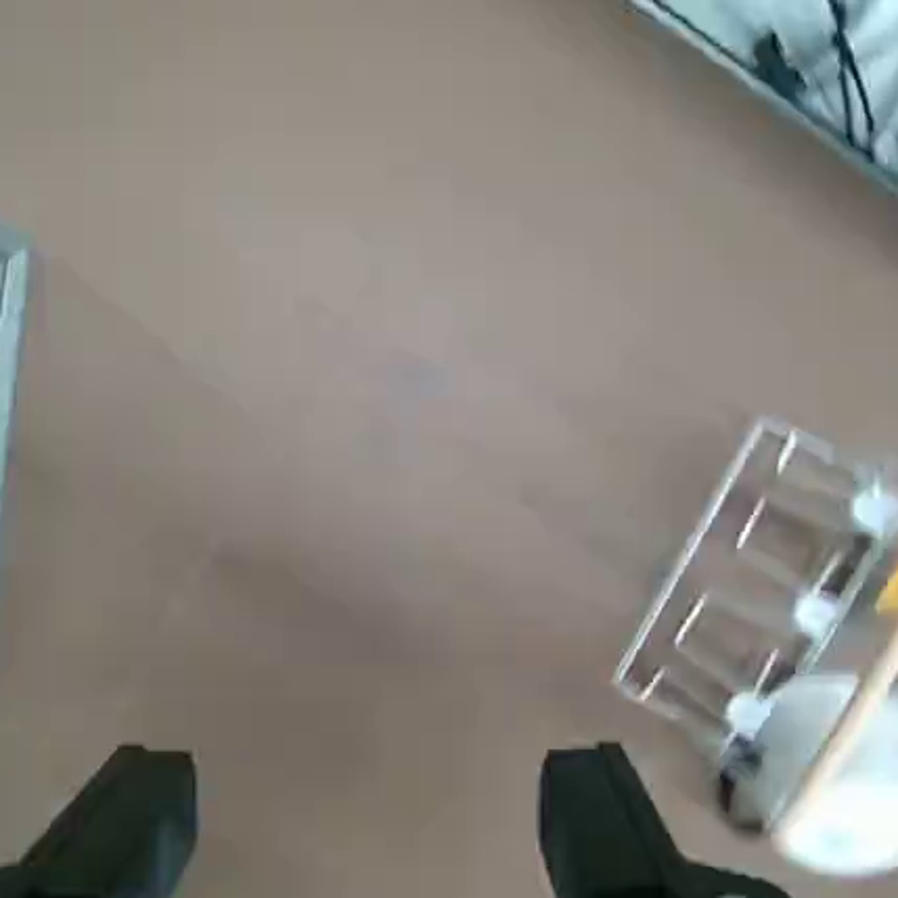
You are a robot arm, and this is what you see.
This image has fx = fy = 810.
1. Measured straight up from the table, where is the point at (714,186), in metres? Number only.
0.000
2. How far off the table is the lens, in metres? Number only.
0.591
